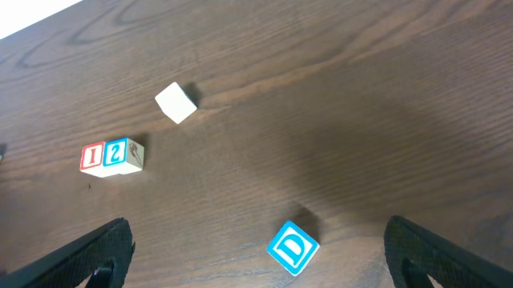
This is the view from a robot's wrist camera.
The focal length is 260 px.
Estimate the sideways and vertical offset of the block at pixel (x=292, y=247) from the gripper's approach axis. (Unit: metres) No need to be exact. 0.03 right / 0.08 down
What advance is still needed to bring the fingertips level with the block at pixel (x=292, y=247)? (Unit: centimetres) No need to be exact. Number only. 8
